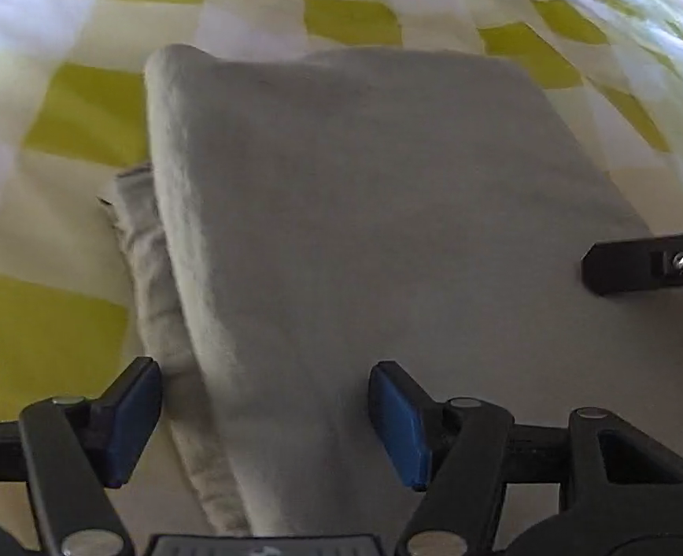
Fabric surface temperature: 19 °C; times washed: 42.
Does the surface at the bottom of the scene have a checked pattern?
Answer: Yes, it has a checked pattern.
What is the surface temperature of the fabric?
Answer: The fabric's surface temperature is 19 °C.
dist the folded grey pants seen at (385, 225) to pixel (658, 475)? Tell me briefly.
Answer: I'd say 126 millimetres.
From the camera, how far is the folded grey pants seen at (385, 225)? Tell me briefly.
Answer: I'd estimate 190 millimetres.
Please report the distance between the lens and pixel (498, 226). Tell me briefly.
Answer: That's 207 millimetres.
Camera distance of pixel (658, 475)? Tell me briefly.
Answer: 78 millimetres from the camera.
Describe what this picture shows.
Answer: A black gripper with blue pads is held over a folded grey piece of fabric lying on a green, white and cream checked cloth.
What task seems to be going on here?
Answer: The gripper seems to be folding or handling a piece of clothing or cloth.
